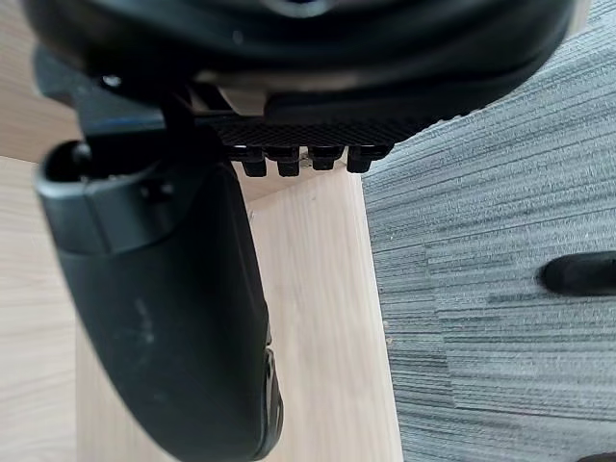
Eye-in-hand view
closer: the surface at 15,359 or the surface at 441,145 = The surface at 15,359.
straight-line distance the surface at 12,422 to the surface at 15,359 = 8.4 cm.
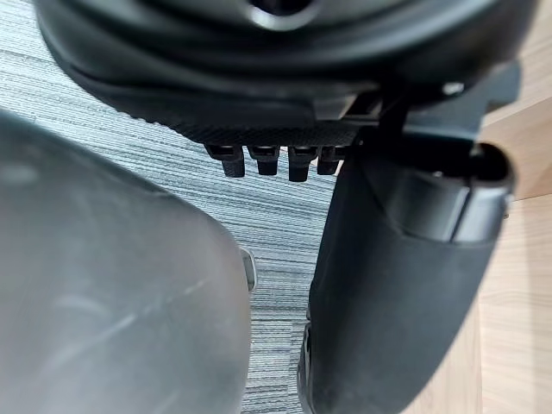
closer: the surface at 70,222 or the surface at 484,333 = The surface at 70,222.
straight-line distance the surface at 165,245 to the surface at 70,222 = 2.8 cm.
